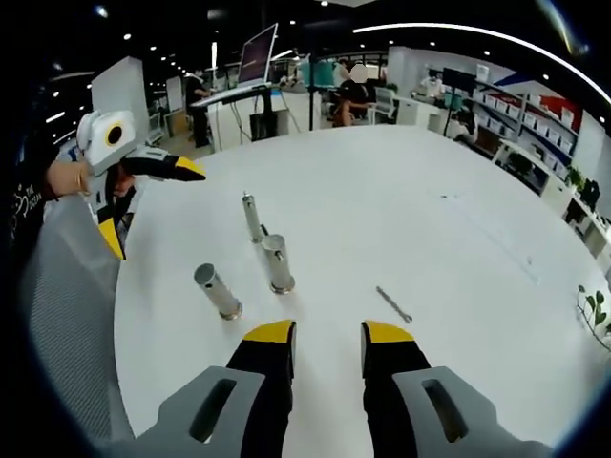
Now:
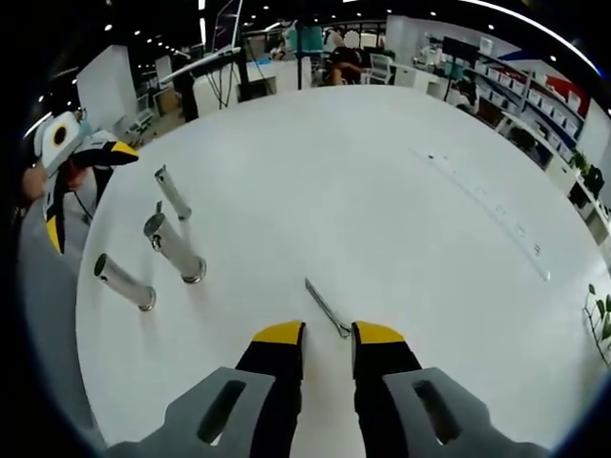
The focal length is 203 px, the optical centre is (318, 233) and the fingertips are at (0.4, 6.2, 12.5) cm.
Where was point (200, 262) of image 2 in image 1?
[290, 278]
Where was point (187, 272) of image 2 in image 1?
[283, 284]
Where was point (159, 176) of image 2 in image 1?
[247, 201]
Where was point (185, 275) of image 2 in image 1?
[280, 286]
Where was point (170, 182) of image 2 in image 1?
[254, 208]
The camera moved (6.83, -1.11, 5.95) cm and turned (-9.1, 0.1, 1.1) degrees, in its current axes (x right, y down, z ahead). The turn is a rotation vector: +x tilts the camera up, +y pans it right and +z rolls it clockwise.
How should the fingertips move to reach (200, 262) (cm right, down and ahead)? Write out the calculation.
Same point in image 1: (290, 278)
Lens distortion: too large to triangulate
Depth by eye ~ 14.8 cm
Right of the camera ~ -9.9 cm
Down from the camera ~ 2.5 cm
From the fingertips = (right, down, depth) - fingertips = (-9.9, 2.5, 14.8) - (0.4, 6.2, 12.5) = (-10.3, -3.7, 2.3) cm
If I closed now, would that point be between the fingertips? no
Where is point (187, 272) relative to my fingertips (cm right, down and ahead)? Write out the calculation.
Same point in image 1: (283, 284)
Lens distortion: too large to triangulate
Depth by eye ~ 13.5 cm
Right of the camera ~ -10.4 cm
Down from the camera ~ 3.1 cm
From the fingertips = (right, down, depth) - fingertips = (-10.4, 3.1, 13.5) - (0.4, 6.2, 12.5) = (-10.8, -3.1, 1.0) cm
If I closed now, would that point be between the fingertips? no
